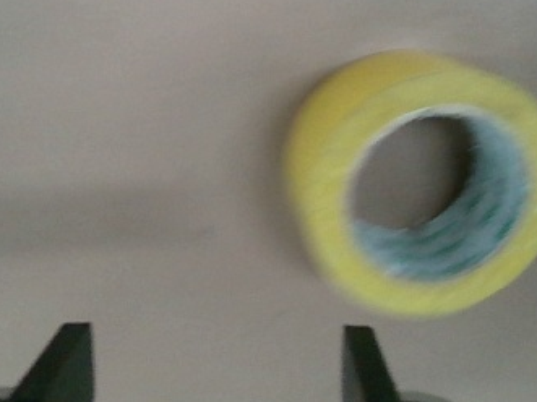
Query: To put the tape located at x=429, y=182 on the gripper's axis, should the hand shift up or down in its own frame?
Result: Up.
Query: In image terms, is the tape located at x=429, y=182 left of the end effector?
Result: Nope.
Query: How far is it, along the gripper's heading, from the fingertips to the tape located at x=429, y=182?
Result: 14.2 centimetres.
